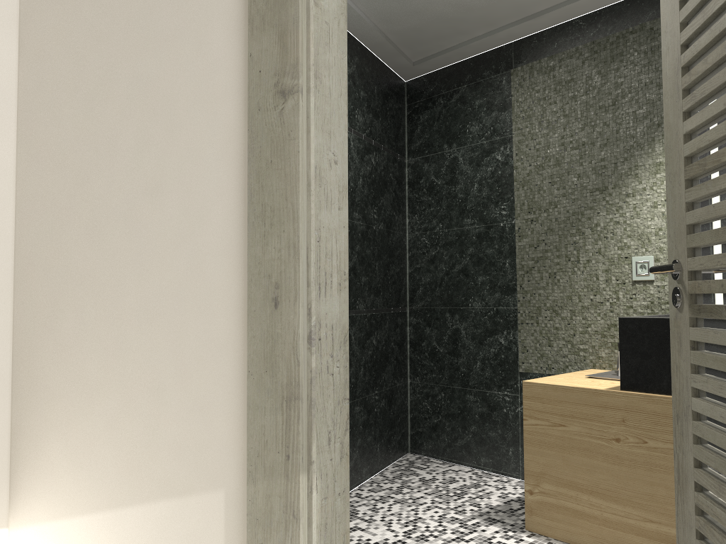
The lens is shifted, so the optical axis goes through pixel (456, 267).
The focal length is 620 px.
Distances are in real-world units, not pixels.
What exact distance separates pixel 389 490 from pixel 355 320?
3.40ft

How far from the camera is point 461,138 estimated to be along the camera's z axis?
4.31 meters

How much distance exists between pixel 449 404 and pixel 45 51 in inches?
127

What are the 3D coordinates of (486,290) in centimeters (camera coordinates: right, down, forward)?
(20, 15, 411)

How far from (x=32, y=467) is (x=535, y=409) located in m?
2.04

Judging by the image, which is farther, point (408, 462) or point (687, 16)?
point (408, 462)

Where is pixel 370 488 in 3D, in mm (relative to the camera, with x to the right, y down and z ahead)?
(-518, 1338, 3747)

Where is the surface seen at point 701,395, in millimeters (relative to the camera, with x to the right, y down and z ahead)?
(688, 360, 1735)

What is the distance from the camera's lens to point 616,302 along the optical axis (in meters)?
3.44

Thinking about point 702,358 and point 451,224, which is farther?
point 451,224

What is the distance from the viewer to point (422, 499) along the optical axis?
3525 mm

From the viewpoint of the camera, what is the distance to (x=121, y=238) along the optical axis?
5.09 feet

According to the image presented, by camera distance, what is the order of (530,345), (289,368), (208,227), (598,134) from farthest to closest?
(530,345) → (598,134) → (208,227) → (289,368)

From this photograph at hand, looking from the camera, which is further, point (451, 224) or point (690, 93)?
point (451, 224)

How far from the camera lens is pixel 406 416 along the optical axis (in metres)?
4.57

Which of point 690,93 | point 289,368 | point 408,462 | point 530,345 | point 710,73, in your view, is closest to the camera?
point 289,368

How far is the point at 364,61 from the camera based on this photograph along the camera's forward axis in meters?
4.03

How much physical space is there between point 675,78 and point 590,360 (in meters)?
2.03

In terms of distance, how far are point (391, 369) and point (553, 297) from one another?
1302mm

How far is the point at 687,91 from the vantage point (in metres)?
1.80

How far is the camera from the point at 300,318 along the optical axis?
1.26 meters

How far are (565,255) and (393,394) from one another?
1.60m

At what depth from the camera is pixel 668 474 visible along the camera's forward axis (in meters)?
2.55
